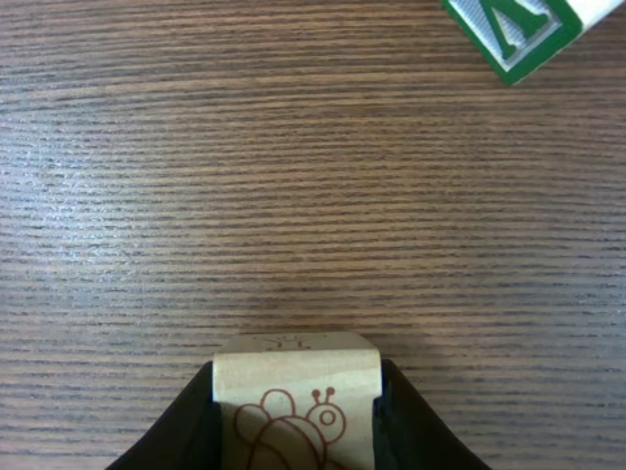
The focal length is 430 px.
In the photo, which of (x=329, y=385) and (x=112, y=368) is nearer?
(x=329, y=385)

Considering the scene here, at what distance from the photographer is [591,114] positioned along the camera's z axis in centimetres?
10.9

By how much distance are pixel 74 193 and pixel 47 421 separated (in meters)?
0.06

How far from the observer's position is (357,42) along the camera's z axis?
10.9 cm

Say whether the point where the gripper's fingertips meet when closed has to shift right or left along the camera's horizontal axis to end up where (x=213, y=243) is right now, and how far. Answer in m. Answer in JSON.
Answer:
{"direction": "left", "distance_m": 0.022}

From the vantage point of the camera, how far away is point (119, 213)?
4.21 inches

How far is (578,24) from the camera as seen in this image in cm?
7.9

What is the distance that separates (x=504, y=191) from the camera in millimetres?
108

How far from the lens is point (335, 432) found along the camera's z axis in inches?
3.05

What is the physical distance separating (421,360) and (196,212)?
0.223ft

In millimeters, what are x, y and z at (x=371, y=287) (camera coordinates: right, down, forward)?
(14, 13, 107)

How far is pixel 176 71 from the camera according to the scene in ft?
0.36

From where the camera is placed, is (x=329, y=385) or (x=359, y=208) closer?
(x=329, y=385)

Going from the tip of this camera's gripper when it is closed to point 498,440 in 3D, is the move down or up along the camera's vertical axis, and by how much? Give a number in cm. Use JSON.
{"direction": "down", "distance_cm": 1.7}

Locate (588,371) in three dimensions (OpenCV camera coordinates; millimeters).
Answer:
(69, 34, 107)

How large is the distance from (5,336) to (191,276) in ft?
0.17

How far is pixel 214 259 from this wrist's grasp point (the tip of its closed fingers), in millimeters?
37

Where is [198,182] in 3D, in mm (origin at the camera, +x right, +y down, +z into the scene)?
(-29, -13, 107)

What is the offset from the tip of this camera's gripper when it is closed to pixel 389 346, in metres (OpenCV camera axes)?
(0.022, -0.006, 0.011)

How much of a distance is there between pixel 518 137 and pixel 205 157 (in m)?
0.08

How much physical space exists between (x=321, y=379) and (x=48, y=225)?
8.1 cm

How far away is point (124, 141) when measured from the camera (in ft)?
0.35

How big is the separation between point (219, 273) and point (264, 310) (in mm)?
14

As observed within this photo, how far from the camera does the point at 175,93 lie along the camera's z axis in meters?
0.11

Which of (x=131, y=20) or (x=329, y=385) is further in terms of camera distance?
(x=131, y=20)
